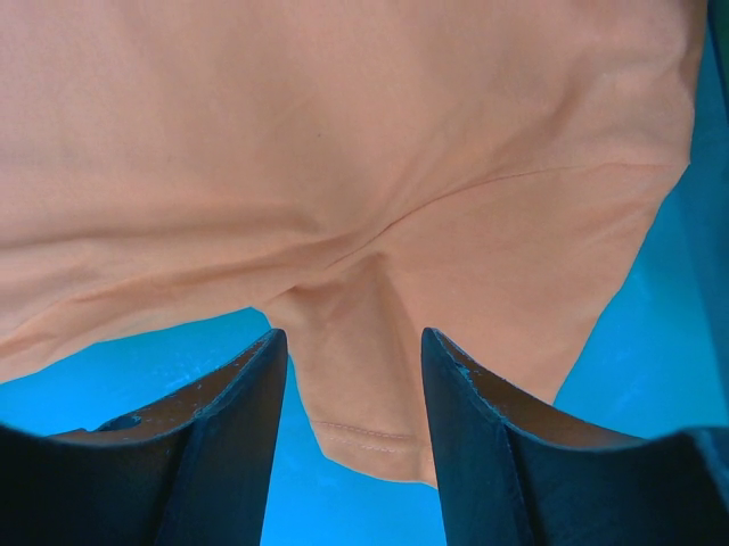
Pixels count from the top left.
The cloth at <373, 171>: still ahead of the fingertips after they advance 6 cm in the direction they face? Return a boolean.

True

Is the arm lined up on the cloth at <373, 171>, give or take 2 cm? Return a boolean.

True

